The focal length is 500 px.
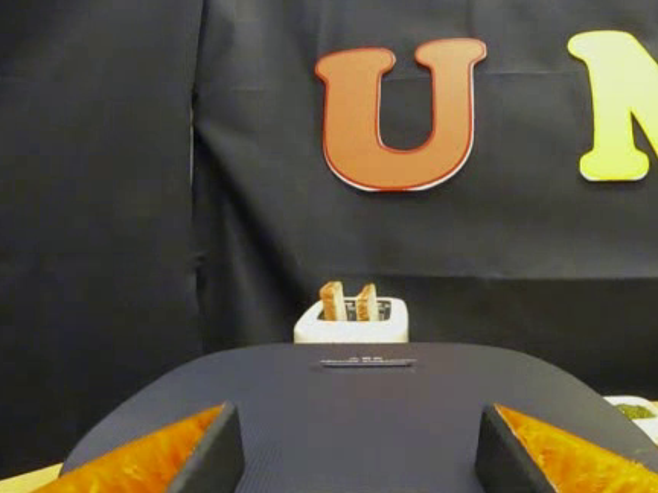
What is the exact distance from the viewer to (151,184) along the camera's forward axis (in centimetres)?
85.0

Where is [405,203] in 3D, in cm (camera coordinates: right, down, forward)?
(12.3, -7.9, 77.3)

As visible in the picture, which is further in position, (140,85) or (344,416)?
(140,85)

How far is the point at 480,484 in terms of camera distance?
0.131 m

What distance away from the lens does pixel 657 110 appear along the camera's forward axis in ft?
1.958

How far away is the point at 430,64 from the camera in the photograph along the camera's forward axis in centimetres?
75.4

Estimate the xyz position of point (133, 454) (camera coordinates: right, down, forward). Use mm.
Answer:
(-56, 66, 118)

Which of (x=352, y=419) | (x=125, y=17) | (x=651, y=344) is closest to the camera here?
(x=352, y=419)

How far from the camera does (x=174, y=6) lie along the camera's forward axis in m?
0.853

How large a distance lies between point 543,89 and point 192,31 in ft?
2.284

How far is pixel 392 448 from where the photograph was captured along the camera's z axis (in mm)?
160

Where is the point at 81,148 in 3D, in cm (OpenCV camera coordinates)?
(-43.6, -18.6, 75.6)

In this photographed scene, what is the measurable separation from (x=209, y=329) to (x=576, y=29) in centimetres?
90.3

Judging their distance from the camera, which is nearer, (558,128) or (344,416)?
(344,416)

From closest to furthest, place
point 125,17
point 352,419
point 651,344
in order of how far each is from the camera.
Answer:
point 352,419, point 651,344, point 125,17

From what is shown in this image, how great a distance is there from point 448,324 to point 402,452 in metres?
0.612

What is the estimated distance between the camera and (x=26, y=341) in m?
0.694

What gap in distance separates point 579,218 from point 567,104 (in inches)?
8.11

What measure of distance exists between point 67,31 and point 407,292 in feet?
2.621

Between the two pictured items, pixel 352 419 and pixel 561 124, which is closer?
pixel 352 419

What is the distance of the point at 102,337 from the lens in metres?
0.787

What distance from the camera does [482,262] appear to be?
722 mm

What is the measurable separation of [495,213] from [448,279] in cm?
13.8
